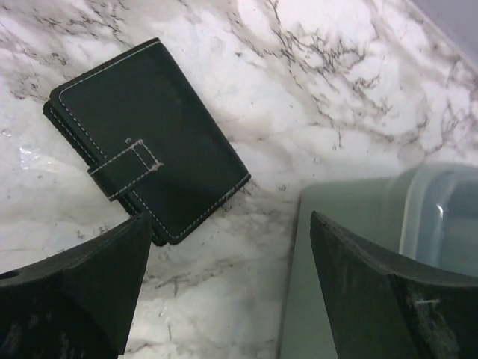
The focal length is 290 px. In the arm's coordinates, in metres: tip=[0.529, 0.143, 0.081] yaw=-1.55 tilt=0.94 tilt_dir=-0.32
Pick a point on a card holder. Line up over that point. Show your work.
Card holder: at (158, 156)
Where the gripper would land: (208, 213)
Offset right in the image ≈ -0.029 m
Offset up in the image ≈ 0.034 m
Image right, in the arm's axes = (cos(yaw), sin(yaw)) = (cos(-1.55), sin(-1.55)) = (0.021, -1.000)
Image up, in the arm's axes = (-sin(yaw), cos(yaw)) = (1.000, 0.021)
Move = offset right × image right + offset up × image up = -0.029 × (0.021, -1.000) + 0.034 × (1.000, 0.021) = (0.033, 0.030) m
Goal = tip + move = (0.529, 0.143) + (0.033, 0.030) = (0.562, 0.173) m
Distance to move = √(0.033² + 0.030²) = 0.045 m
Already lined up (within 0.02 m)? 0.045 ≥ 0.02, so no
